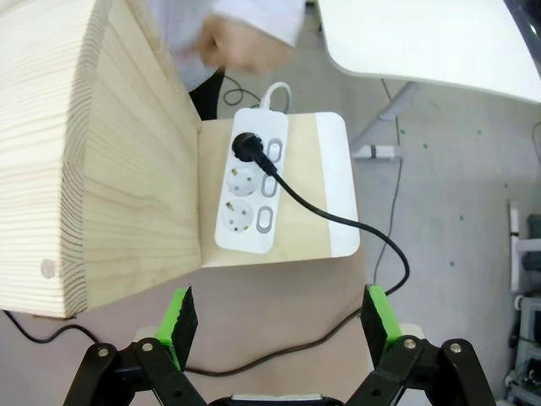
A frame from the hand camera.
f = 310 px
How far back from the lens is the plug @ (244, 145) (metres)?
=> 0.344 metres
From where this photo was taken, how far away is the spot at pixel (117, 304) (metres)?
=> 0.421 metres
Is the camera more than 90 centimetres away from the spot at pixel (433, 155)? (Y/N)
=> Y
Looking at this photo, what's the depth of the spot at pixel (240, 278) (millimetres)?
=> 433 millimetres
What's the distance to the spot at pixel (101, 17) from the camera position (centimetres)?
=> 12.1 centimetres
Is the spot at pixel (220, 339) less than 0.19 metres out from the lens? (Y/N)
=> N
